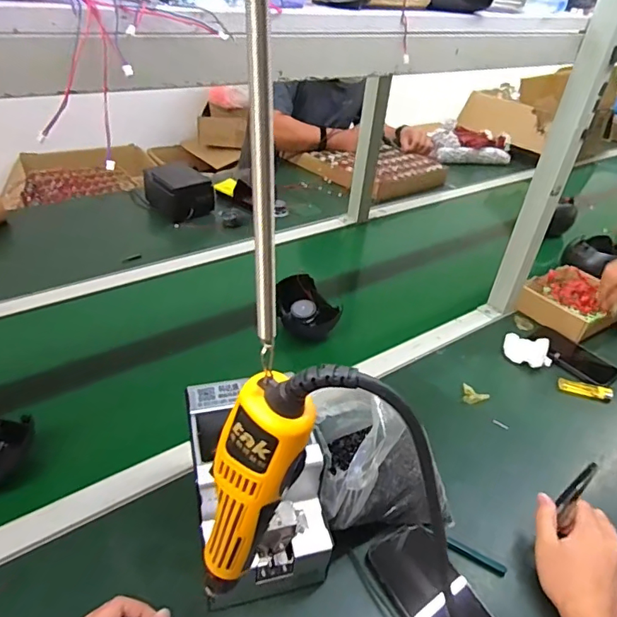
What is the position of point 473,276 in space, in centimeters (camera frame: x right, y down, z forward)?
(43.1, -8.3, 127.4)

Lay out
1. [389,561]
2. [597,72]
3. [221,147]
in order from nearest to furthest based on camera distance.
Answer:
[597,72]
[389,561]
[221,147]

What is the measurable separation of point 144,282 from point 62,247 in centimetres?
28.0

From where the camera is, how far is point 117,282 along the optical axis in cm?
98.1

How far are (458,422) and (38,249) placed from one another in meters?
0.969

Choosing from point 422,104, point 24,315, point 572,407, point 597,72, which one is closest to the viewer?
point 597,72

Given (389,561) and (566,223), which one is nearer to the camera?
(566,223)

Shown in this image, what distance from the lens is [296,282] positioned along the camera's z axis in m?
0.858

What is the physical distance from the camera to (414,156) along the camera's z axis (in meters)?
1.516

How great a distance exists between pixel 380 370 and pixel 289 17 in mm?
519

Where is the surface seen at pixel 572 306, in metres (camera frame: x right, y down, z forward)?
(0.481, -0.004, 0.887)

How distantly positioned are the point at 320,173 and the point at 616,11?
831mm

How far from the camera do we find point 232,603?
0.499 meters

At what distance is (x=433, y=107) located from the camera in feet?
7.153

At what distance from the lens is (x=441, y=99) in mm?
2162

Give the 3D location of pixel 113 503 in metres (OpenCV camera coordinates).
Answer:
(-0.231, 0.231, 0.576)

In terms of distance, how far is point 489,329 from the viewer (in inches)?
35.37

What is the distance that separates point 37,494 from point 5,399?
0.494 ft

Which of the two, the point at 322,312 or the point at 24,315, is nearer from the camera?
the point at 322,312

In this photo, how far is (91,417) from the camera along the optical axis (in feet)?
2.471

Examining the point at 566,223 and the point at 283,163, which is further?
the point at 283,163

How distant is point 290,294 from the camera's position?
850 millimetres

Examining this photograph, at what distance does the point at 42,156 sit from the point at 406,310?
1.959m
